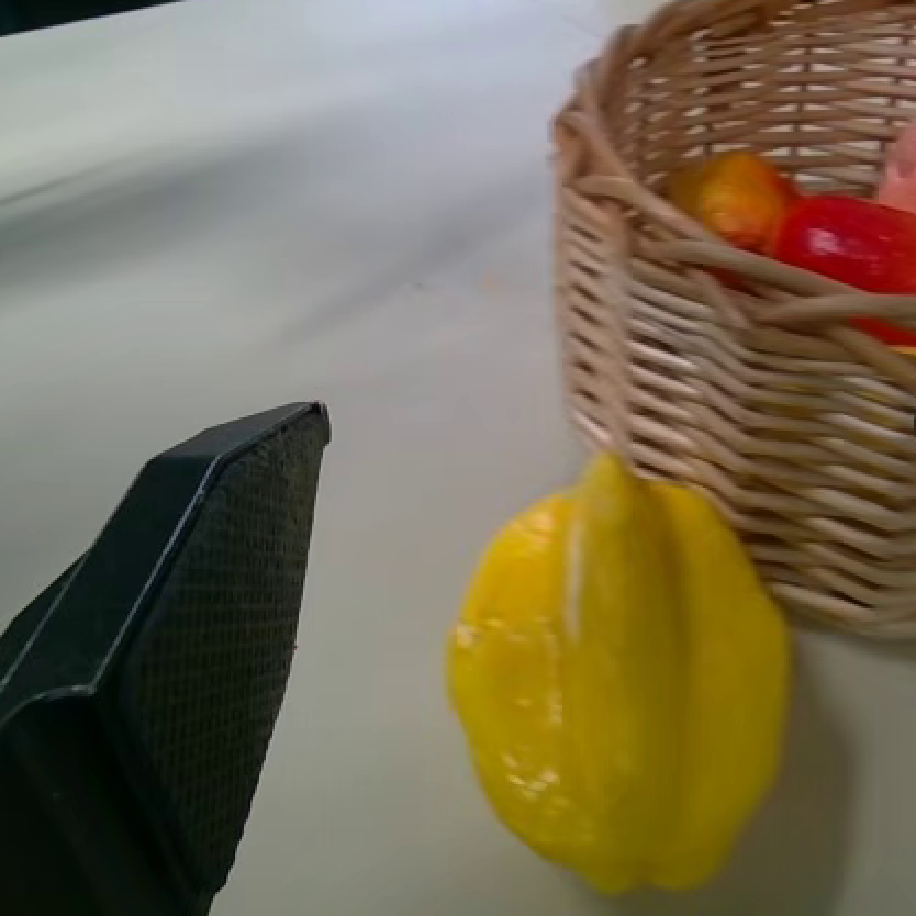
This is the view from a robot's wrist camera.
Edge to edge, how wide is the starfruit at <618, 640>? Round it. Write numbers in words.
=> seven centimetres
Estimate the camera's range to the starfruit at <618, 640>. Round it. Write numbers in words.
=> seventeen centimetres
